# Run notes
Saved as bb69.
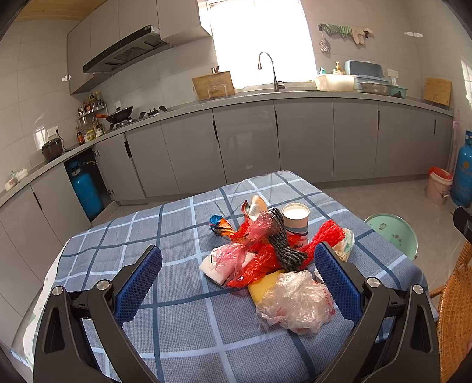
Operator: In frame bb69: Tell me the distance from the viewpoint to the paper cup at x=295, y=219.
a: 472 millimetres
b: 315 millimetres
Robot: b: 315 millimetres
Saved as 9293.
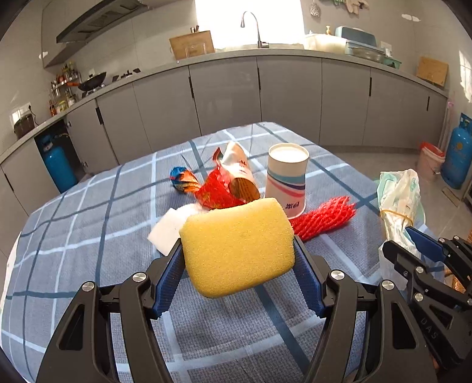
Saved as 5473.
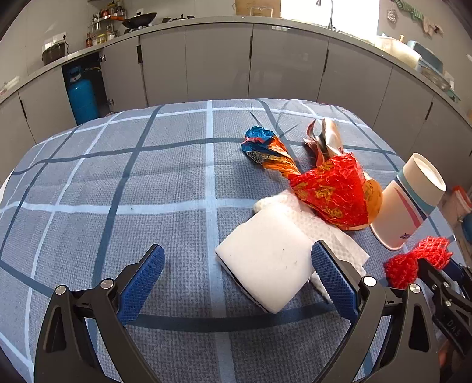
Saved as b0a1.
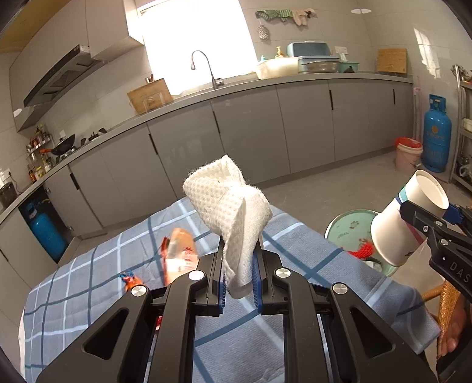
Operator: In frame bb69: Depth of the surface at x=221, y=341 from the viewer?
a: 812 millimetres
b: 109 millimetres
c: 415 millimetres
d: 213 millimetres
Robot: d: 213 millimetres
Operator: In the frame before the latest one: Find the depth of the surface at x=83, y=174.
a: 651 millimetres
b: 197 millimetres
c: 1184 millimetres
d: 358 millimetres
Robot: b: 197 millimetres
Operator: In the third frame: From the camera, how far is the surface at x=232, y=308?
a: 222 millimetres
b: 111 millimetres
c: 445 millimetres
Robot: b: 111 millimetres
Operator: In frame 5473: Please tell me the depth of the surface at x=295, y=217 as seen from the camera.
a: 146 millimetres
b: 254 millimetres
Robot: a: 146 millimetres
